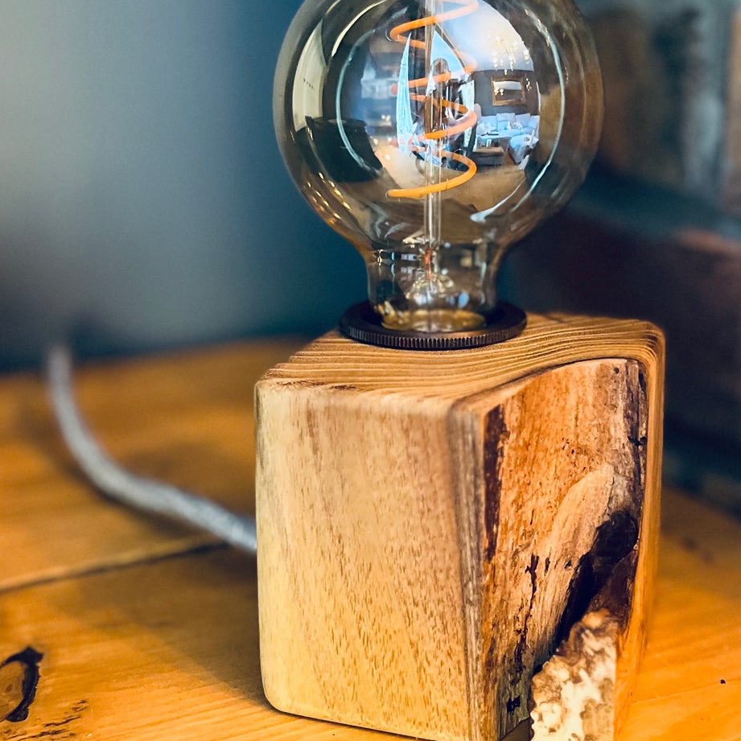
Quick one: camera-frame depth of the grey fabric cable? About 57.2 cm.
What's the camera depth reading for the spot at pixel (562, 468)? About 46.0 cm.
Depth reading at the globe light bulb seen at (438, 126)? About 47.9 cm.
